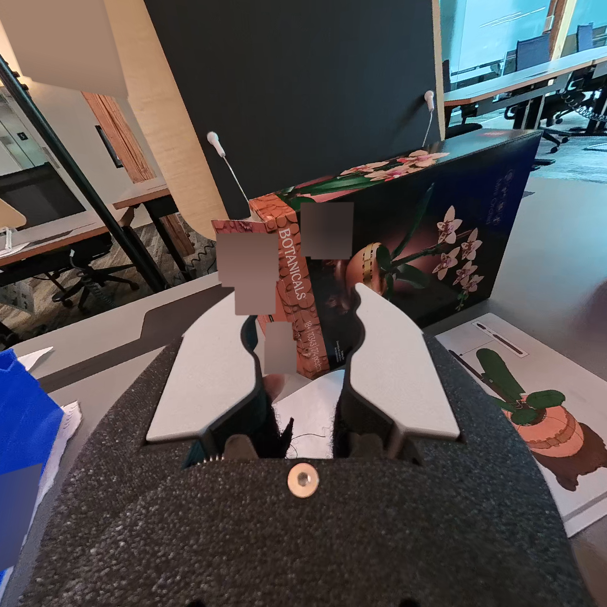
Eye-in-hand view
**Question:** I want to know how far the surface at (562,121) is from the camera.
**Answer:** 3.315 m

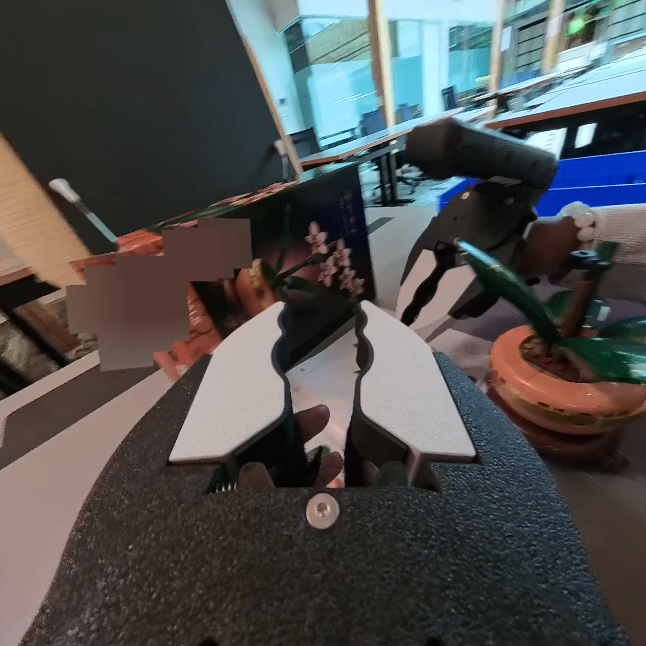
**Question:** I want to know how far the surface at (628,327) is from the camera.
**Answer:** 0.152 m

